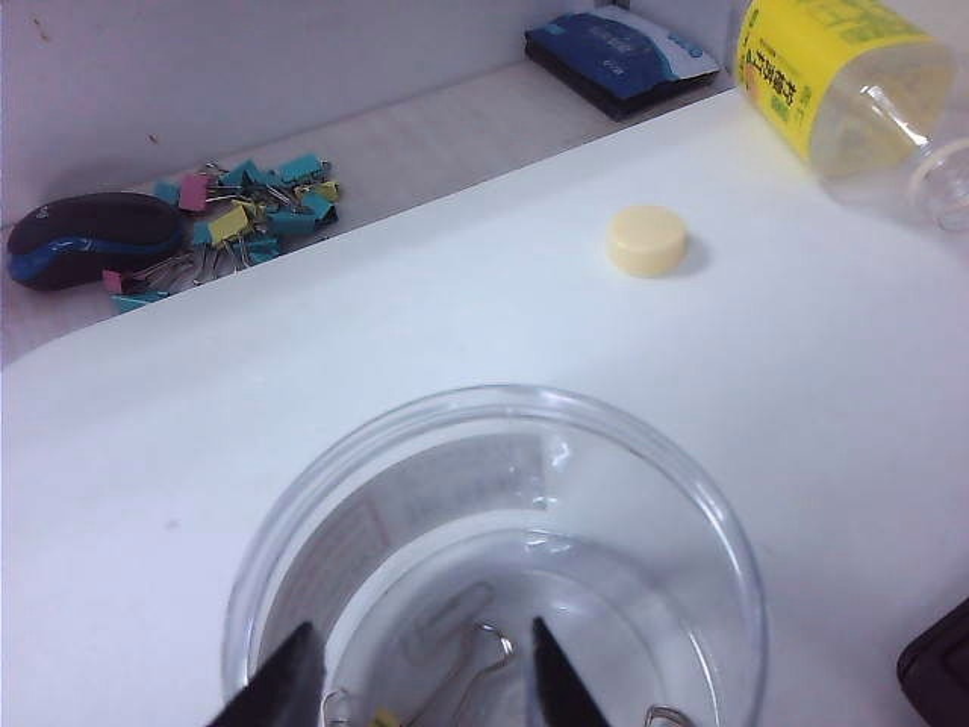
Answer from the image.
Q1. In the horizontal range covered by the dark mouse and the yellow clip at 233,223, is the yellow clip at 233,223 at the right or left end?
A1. right

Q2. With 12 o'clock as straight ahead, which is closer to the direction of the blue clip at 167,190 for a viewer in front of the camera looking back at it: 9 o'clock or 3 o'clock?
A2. 3 o'clock

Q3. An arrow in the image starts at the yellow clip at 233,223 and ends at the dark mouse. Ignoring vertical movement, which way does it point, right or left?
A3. left

